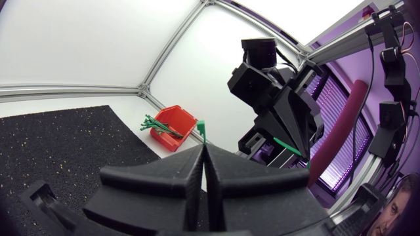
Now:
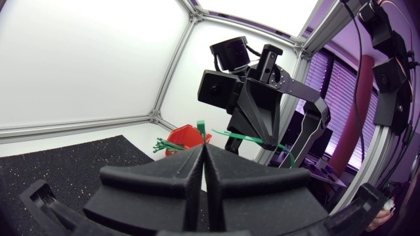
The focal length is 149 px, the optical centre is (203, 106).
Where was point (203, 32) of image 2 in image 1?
[212, 16]
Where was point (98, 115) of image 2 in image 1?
[86, 80]
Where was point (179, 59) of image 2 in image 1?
[180, 37]
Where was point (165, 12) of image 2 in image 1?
out of view
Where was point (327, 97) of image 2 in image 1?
hidden
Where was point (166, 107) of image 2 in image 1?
[157, 82]
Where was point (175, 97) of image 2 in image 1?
[168, 74]
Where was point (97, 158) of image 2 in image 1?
[80, 128]
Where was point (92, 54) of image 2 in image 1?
[94, 13]
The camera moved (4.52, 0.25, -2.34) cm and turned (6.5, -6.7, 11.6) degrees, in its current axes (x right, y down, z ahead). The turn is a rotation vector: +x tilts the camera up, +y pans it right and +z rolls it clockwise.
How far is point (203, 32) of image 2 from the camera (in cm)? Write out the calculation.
In image 1: (212, 16)
Lens distortion: too large to triangulate
Depth: about 87.2 cm
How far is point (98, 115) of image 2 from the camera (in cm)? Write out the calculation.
In image 1: (86, 80)
Lens distortion: too large to triangulate
Depth: about 56.3 cm
